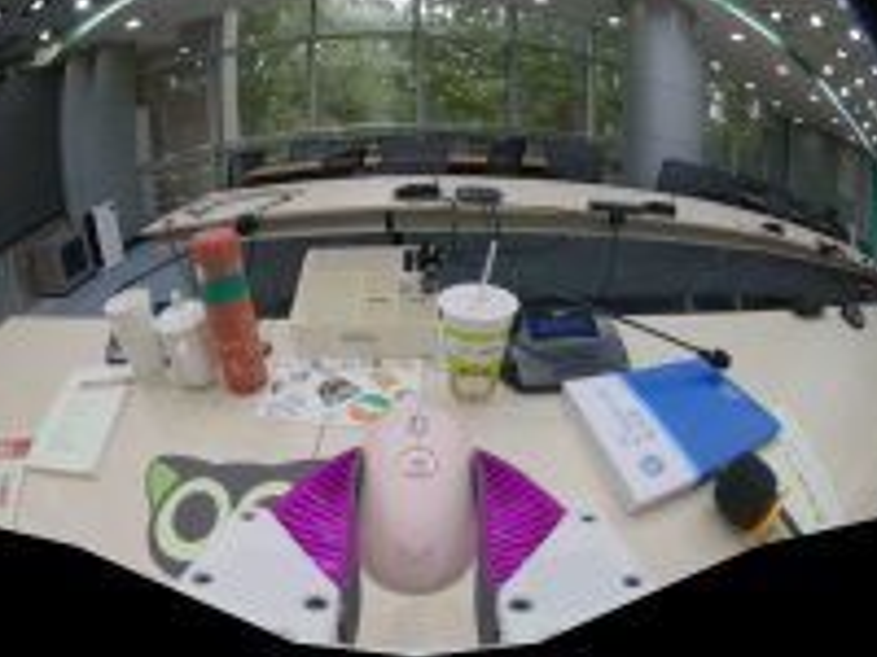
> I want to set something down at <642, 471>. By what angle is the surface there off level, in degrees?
3
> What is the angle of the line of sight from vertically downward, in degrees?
60
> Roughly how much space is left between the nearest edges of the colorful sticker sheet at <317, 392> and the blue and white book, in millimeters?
186
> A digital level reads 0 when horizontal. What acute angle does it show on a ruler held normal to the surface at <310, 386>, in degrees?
88
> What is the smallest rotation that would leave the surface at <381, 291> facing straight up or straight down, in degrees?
27
